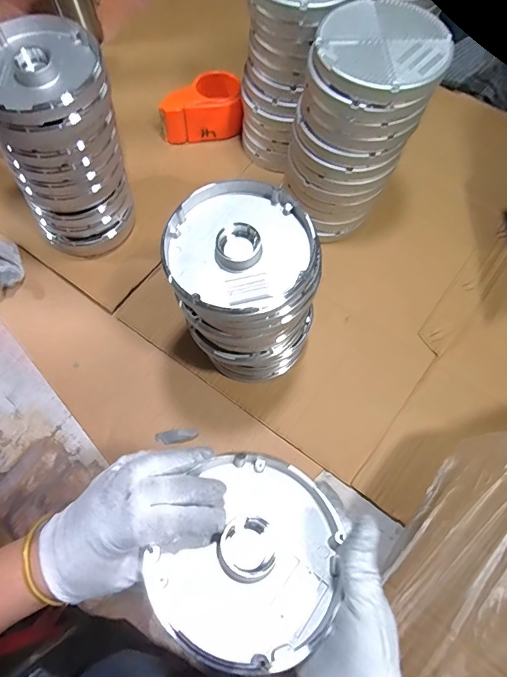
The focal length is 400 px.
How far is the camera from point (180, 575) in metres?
0.45

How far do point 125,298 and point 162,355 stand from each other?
4.03 inches

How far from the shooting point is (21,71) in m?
0.42

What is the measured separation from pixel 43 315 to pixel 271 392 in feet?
1.11

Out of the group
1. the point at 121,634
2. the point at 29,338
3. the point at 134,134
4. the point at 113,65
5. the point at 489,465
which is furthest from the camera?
the point at 113,65

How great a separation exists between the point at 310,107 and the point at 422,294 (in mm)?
284

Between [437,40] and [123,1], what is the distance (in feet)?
2.23

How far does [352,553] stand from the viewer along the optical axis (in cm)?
25.4

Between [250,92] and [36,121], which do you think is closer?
[36,121]

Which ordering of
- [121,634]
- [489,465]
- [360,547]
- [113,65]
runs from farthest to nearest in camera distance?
[113,65], [121,634], [489,465], [360,547]

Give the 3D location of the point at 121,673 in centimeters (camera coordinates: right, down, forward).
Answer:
(-10.9, 27.5, 31.2)

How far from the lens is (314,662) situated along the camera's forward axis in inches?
9.86

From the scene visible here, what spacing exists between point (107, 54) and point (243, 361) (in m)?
0.63

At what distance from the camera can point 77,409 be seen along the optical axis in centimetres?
51.8

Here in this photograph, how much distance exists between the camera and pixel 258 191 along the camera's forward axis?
39.8 centimetres

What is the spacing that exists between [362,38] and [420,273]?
0.29 metres

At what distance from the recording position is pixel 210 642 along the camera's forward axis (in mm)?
415

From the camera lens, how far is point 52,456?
498 mm

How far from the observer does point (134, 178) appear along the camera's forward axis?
623mm

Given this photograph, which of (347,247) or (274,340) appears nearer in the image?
(274,340)

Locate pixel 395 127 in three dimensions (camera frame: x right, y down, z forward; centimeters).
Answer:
(15.5, -22.9, 46.1)

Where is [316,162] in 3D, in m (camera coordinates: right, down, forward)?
(0.076, -0.213, 0.506)

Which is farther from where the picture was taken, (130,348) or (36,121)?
(130,348)
